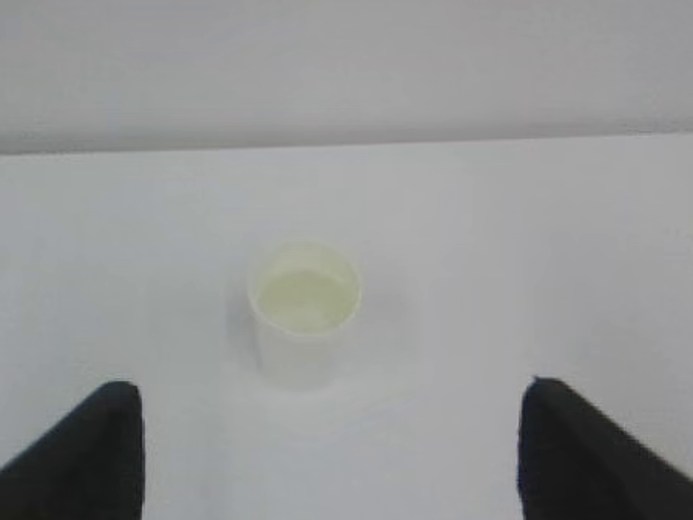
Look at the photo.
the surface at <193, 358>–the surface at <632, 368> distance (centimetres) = 30.4
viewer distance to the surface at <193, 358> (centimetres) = 51.4
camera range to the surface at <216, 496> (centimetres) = 45.6
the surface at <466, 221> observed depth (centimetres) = 62.0
